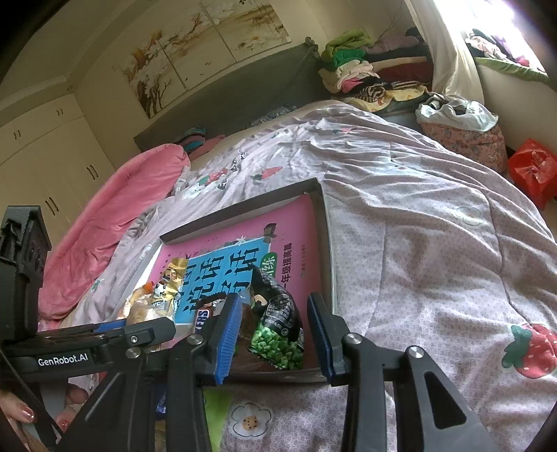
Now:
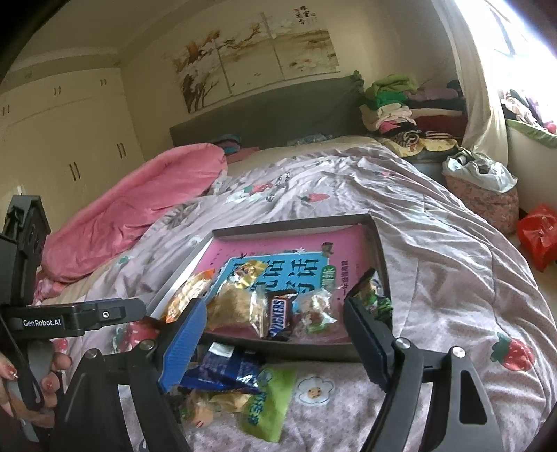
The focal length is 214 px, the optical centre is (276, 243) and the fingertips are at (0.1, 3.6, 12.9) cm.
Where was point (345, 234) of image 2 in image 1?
[292, 209]
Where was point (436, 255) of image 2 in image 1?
[410, 214]
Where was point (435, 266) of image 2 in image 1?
[410, 230]
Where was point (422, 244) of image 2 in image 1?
[389, 203]
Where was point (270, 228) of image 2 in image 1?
[213, 219]
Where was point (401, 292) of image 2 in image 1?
[364, 275]
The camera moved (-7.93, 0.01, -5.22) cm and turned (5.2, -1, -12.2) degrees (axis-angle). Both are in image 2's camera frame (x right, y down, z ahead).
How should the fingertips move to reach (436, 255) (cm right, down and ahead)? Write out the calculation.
In image 1: (410, 214)
Lens distortion: too large to triangulate
Estimated depth: about 21.9 cm
Right of the camera: about 20.7 cm
Down from the camera: about 1.5 cm
Offset = (right, down, depth) - fingertips = (20.7, 1.5, 21.9) - (0.1, 3.6, 12.9) = (20.6, -2.1, 9.0) cm
Is that point where the fingertips would close? no
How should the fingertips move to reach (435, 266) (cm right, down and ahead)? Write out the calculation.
In image 1: (410, 230)
Lens distortion: too large to triangulate
Estimated depth: about 21.2 cm
Right of the camera: about 19.9 cm
Down from the camera: about 2.9 cm
Offset = (right, down, depth) - fingertips = (19.9, 2.9, 21.2) - (0.1, 3.6, 12.9) = (19.8, -0.7, 8.3) cm
Is that point where the fingertips would close? no
